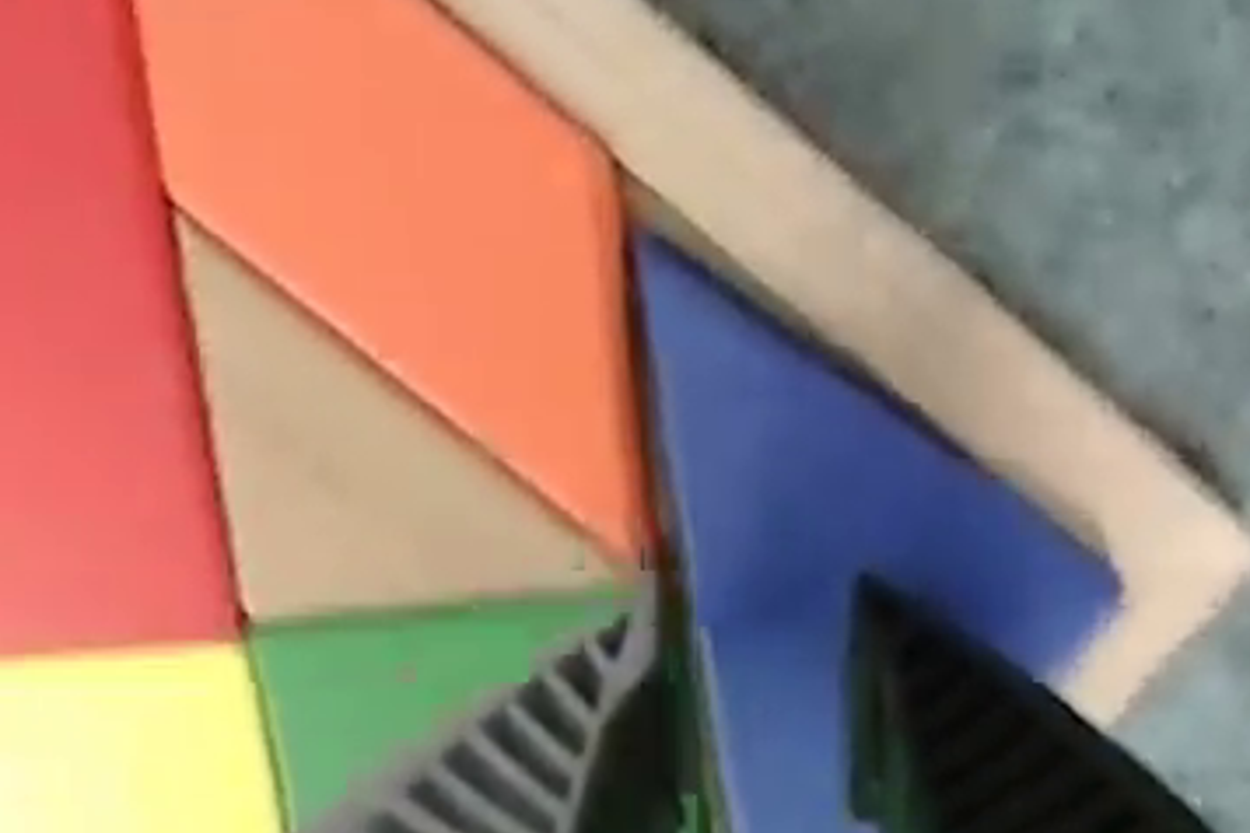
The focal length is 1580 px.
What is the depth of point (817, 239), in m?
0.115
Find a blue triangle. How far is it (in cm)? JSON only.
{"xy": [814, 481], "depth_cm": 11.9}
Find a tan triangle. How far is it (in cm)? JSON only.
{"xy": [362, 505], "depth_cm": 12.1}
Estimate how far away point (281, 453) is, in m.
0.119
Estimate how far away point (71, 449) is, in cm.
11.9
